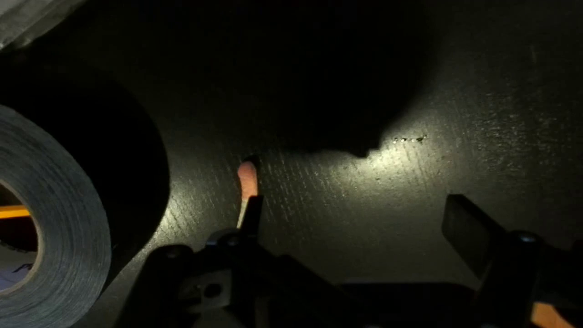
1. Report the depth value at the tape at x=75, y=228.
I'd estimate 18.5cm.
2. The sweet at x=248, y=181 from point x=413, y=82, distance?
My estimate is 12.7cm.
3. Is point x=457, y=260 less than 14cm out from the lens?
No
